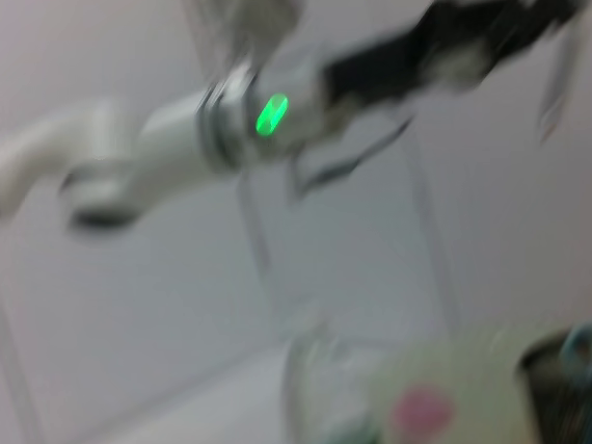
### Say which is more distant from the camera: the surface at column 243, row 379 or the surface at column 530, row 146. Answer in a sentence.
Of the two, the surface at column 243, row 379 and the surface at column 530, row 146, the farther is the surface at column 243, row 379.

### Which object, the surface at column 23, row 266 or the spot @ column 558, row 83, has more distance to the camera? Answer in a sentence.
Between the spot @ column 558, row 83 and the surface at column 23, row 266, the one that lies farther from the camera is the surface at column 23, row 266.

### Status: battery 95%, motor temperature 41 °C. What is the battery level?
95%

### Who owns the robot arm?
The photo can't tell.

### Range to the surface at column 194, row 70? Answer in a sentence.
The surface at column 194, row 70 appears at a camera distance of 1039 millimetres.

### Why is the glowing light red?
It isn't red; it's green.

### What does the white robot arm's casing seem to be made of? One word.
Plastic

